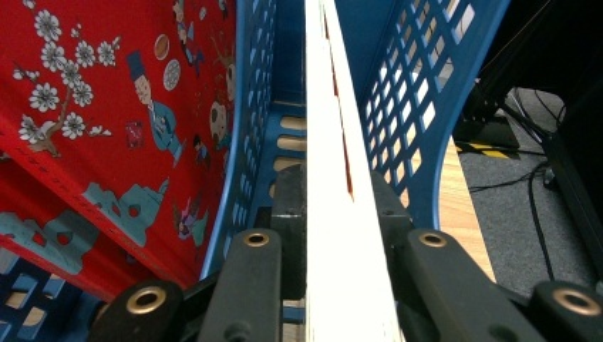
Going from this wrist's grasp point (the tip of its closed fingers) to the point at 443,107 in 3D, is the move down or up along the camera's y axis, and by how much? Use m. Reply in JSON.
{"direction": "up", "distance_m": 0.032}

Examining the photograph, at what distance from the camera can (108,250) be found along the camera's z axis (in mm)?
121

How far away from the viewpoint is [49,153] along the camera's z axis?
0.077 m

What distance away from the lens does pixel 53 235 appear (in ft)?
0.320

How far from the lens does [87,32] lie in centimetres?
8.7

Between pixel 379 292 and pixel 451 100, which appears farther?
pixel 451 100

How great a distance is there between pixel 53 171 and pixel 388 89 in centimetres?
18.9

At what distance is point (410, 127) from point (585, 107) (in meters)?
1.189

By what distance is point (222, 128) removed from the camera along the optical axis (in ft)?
0.633

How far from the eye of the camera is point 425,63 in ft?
0.493

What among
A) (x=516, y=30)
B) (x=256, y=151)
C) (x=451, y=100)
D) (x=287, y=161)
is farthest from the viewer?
(x=516, y=30)

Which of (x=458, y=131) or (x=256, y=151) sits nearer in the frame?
(x=256, y=151)

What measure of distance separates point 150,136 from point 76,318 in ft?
0.381

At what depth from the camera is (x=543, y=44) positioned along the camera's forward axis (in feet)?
3.138

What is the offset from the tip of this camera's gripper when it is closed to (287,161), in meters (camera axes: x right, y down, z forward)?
(-0.019, -0.014, 0.132)

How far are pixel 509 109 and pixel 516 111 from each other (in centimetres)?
8.7

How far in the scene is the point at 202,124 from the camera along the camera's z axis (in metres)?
0.164

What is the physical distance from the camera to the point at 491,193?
1.037 metres

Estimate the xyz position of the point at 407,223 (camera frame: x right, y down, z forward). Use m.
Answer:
(0.027, 0.013, 0.079)

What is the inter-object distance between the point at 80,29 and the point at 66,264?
74 millimetres

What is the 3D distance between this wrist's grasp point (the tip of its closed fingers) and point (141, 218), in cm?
6.9

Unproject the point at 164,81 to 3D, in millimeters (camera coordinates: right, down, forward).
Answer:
(-56, -37, 126)

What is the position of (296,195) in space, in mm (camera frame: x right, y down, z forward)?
(-1, 7, 88)

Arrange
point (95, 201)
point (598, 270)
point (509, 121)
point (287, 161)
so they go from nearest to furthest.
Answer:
point (95, 201)
point (287, 161)
point (598, 270)
point (509, 121)

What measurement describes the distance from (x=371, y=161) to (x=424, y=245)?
159mm

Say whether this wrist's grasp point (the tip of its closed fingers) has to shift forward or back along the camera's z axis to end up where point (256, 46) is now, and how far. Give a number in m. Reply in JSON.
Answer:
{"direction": "forward", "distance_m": 0.026}

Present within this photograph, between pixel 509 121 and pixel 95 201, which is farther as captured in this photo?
pixel 509 121
